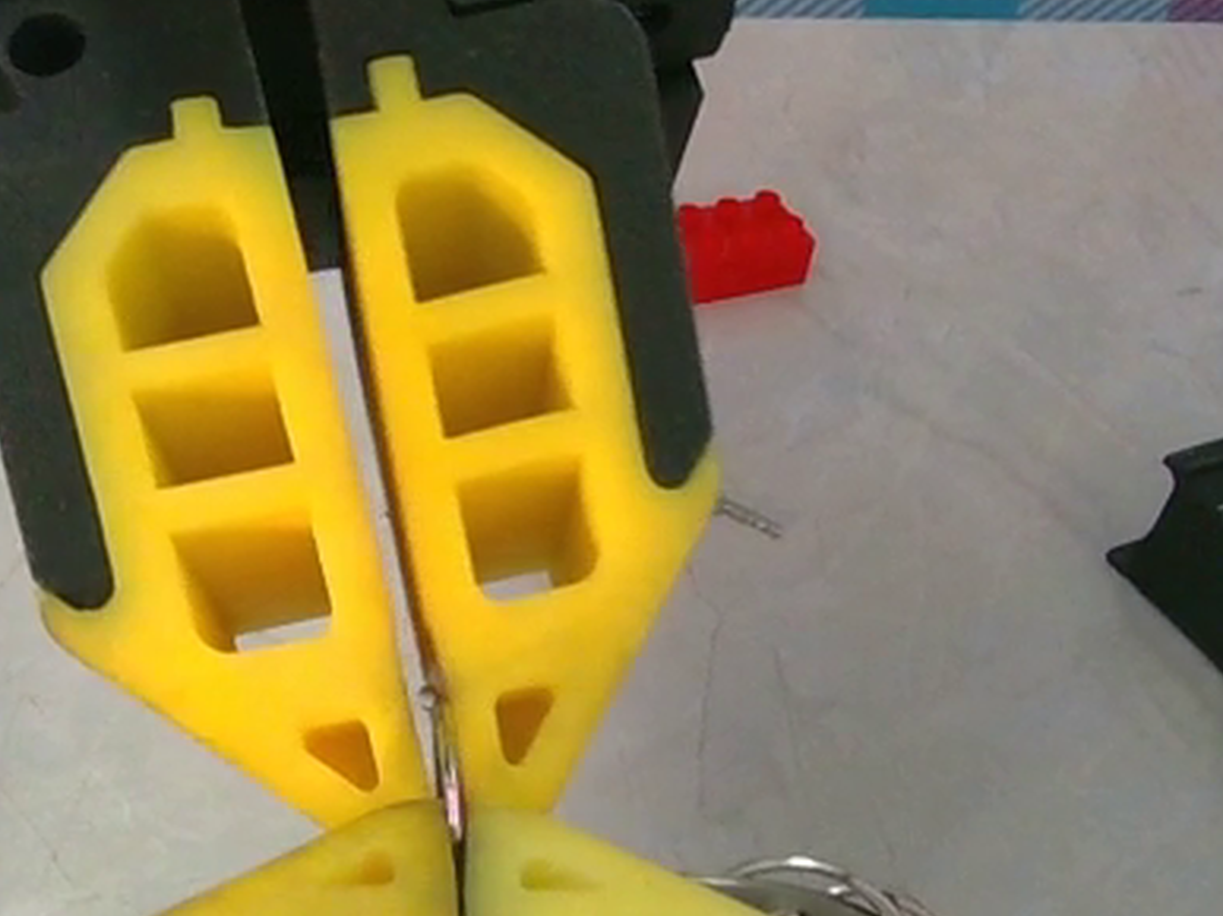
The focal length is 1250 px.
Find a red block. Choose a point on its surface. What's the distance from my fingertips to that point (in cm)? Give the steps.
Where the fingertips would meet: at (463, 876), depth: about 9.3 cm
Red block: at (744, 244), depth: about 44.0 cm
Forward = object depth - fingertip depth = 44.0 - 9.3 = 34.7 cm
Right of the fingertips: about 10.5 cm
Down from the fingertips: about -9.3 cm
Straight-line distance = sqrt(forward^2 + right^2 + down^2) = sqrt(34.7^2 + 10.5^2 + (-9.3)^2) = 37.4 cm
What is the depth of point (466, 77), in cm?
9.9
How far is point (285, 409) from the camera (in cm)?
9.6
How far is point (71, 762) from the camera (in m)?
0.303
